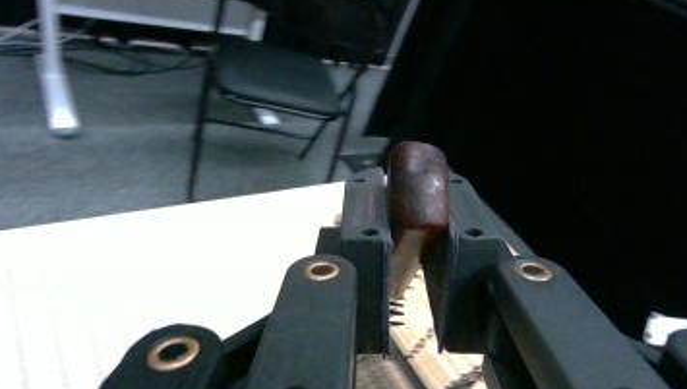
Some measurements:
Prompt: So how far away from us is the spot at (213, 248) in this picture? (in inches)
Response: about 18.5 inches

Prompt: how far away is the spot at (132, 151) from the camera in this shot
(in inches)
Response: about 57.5 inches

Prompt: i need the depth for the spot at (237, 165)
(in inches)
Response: about 61.6 inches

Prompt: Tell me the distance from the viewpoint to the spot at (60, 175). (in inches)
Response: about 50.6 inches

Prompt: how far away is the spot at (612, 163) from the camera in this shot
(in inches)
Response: about 42.3 inches

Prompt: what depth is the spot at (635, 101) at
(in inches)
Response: about 40.0 inches

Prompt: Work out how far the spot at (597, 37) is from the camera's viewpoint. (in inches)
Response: about 43.0 inches

